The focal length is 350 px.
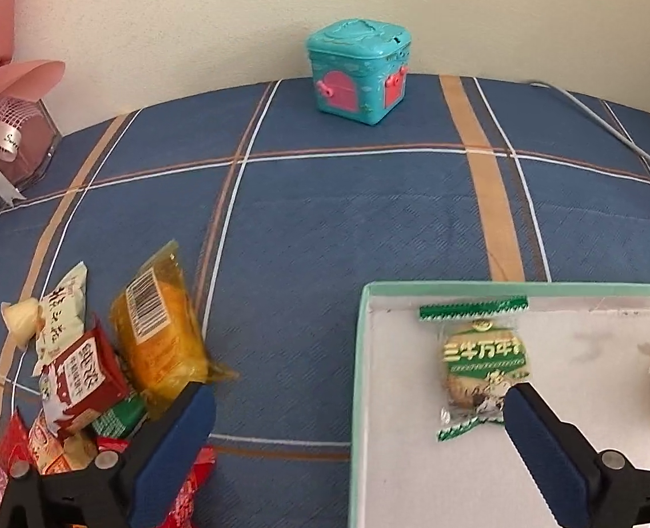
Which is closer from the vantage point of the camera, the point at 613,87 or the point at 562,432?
the point at 562,432

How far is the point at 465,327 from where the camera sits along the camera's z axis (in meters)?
0.177

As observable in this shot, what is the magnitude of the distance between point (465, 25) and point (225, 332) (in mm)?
396

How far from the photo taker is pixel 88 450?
163 millimetres

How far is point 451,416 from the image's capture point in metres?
0.167

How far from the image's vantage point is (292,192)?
272 mm

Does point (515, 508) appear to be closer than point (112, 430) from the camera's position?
Yes

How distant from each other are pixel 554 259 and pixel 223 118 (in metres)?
0.345

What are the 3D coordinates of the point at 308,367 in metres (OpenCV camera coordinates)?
(-0.010, 0.060, 0.199)

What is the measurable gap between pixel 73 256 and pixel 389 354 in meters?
0.297

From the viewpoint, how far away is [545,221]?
0.759ft

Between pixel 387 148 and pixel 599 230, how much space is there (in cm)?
19.5

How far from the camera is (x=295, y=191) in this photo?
27.1 cm

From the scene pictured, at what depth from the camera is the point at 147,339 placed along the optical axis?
0.573ft

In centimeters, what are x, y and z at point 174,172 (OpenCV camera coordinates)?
(-14.6, -8.8, 30.9)

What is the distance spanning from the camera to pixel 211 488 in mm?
165

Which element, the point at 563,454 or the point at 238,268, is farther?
the point at 238,268

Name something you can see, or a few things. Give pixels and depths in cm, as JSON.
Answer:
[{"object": "green-rimmed white tray", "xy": [530, 288], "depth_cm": 17.9}, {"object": "green-wrapped round biscuit", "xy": [482, 365], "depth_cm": 16.4}]
